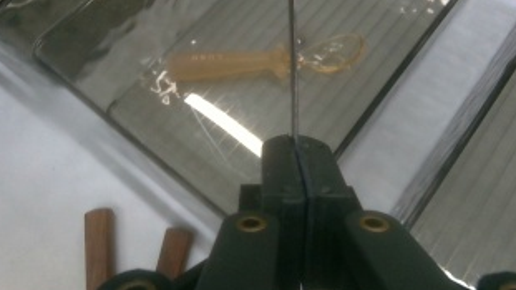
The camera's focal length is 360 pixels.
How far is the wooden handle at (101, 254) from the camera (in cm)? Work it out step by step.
Physical span ~ 1.5 cm
Edges: (87, 254), (113, 254)
Span in the image = 113 - 87 = 26 px
Depth = focal length * physical span / span in the image = 360 * 1.5 / 26 = 20.8 cm
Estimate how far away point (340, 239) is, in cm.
7.1
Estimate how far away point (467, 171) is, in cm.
21.9
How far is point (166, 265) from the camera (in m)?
0.201
